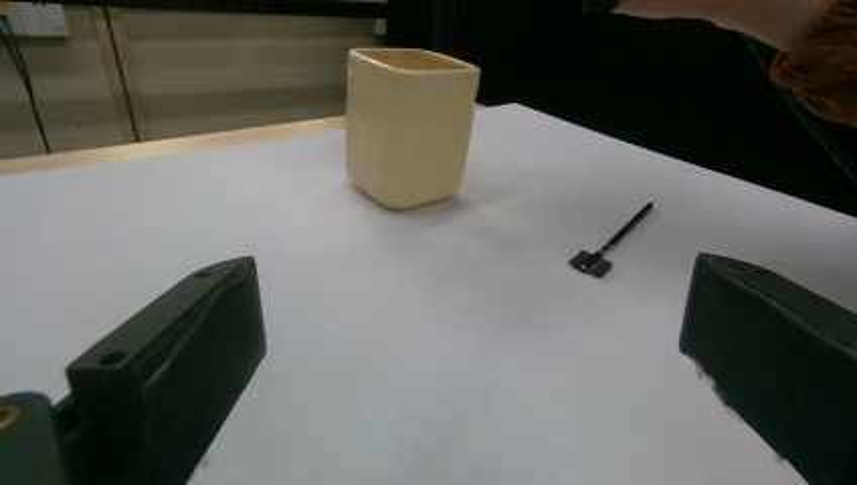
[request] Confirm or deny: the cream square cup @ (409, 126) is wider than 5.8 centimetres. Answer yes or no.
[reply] Yes
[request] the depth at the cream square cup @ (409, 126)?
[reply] Estimated at 31.2 centimetres.
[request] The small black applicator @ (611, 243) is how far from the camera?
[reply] Looks like 34.7 centimetres.
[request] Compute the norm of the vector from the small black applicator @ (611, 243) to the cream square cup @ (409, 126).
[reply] I get 18.2 centimetres.
